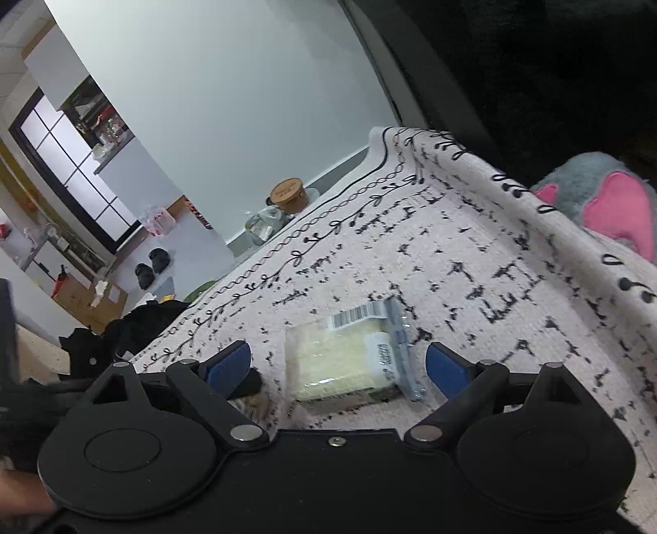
Estimate depth: the surface at (214,313).
(A) 11 inches
(B) 21 inches
=> A
The surface at (186,340) or the surface at (349,429): which one is nearer the camera?
(A) the surface at (349,429)
(B) the surface at (186,340)
=> A
Is the surface at (304,148) or is the surface at (169,272) the farther one from the camera?
(A) the surface at (304,148)
(B) the surface at (169,272)
=> B
Report the depth value at the surface at (87,288).
(A) 38 inches
(B) 60 inches
(C) 92 inches
=> B
Find the distance between the surface at (349,429) and the surface at (186,340).
(A) 8 inches
(B) 26 inches
(C) 5 inches
(D) 15 inches
=> A
Checking: how far is the surface at (490,155) from my camera right now?
(A) 6 inches
(B) 3 inches
=> A
